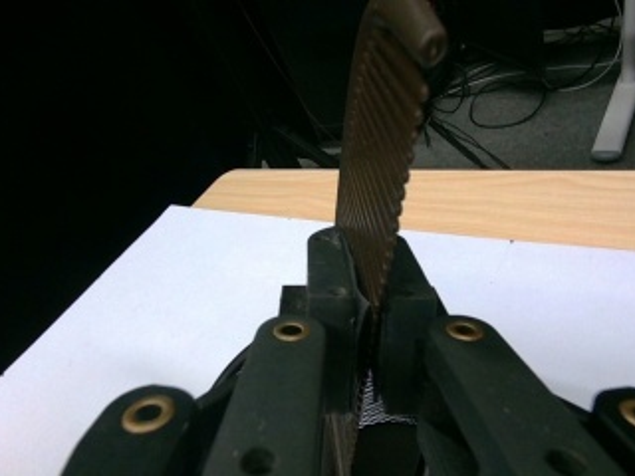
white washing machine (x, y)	not visible
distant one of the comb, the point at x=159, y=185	the point at x=159, y=185
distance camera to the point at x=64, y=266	1.0 m
